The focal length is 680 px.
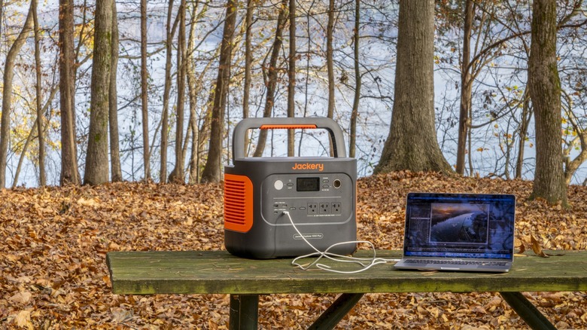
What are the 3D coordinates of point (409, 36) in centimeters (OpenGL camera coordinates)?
(250, 275, -1452)

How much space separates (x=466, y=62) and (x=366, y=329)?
44.3 feet

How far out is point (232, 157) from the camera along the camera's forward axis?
3.29 metres

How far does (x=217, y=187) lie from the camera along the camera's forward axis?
14336mm

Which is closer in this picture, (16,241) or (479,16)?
(16,241)

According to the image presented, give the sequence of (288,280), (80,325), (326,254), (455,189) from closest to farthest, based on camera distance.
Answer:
(288,280), (326,254), (80,325), (455,189)

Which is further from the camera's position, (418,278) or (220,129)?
(220,129)

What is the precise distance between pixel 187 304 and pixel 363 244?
9.50 feet

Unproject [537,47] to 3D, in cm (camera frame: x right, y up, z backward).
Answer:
(378, 181, -1046)

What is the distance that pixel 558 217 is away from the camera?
988cm

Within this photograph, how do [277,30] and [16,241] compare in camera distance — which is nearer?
[16,241]

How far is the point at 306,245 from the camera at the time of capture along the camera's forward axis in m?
3.13

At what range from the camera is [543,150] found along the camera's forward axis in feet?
35.5

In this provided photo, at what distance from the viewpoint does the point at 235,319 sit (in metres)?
3.17

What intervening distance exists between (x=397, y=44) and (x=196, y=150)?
10225 millimetres

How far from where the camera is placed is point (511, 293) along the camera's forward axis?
3.30 m

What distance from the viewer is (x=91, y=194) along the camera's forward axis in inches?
484

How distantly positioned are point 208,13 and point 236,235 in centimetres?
1884

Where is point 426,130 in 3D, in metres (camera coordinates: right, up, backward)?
(2.86, 0.74, -14.55)

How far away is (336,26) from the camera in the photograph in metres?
20.2

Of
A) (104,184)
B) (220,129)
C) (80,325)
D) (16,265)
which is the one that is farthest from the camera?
(220,129)

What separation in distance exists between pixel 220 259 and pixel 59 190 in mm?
10652

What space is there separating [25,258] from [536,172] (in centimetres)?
785
